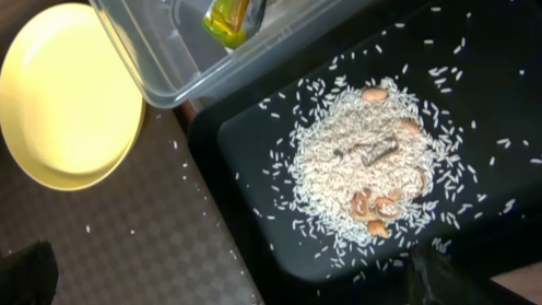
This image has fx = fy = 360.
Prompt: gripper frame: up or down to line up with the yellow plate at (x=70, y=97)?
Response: In the tool frame, pointing straight at the yellow plate at (x=70, y=97) requires the gripper to move down.

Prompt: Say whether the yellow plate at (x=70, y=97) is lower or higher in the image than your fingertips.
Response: In the image, the yellow plate at (x=70, y=97) appears higher than the fingertips.

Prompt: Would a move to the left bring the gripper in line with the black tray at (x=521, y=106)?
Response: no

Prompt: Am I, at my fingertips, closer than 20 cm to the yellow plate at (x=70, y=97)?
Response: no

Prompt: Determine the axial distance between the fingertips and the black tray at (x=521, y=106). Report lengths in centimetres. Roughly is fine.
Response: Only counting the approach direction, the black tray at (x=521, y=106) is forward of the fingertip plane by 15 cm.

